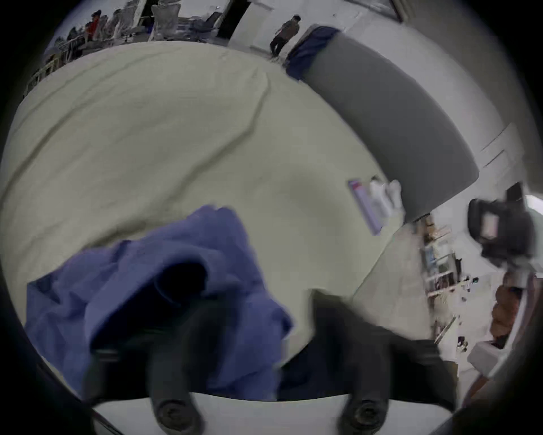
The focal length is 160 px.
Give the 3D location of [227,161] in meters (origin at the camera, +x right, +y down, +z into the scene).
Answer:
(-0.065, -0.084, 0.223)

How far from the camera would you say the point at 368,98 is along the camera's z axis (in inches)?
23.20

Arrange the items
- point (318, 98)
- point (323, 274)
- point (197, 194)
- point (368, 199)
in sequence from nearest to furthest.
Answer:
1. point (197, 194)
2. point (323, 274)
3. point (368, 199)
4. point (318, 98)

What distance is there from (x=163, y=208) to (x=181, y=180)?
4.2 cm

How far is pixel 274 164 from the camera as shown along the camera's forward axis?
0.275m

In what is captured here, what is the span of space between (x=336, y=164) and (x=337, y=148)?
0.105 m

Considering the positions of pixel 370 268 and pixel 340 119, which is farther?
pixel 340 119

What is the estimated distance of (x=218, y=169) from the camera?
0.686 feet

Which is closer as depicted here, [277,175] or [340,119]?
[277,175]

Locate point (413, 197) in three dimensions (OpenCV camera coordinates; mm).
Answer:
(681, -100, 572)

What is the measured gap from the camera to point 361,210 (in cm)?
38.3

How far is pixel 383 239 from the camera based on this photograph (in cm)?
39.3

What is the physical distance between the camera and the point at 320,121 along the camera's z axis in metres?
0.515

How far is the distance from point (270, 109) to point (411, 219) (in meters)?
0.785

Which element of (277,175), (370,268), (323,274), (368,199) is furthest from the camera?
(368,199)

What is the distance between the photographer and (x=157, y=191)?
152 mm

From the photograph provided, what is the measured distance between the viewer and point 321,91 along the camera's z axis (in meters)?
0.777

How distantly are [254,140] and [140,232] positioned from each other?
0.783 ft

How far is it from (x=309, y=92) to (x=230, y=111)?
71.3 centimetres

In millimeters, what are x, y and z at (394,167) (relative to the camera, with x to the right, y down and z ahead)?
(601, -251, 615)

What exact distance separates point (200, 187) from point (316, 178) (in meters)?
0.238

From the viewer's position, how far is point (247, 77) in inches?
16.58

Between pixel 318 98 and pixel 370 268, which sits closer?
pixel 370 268
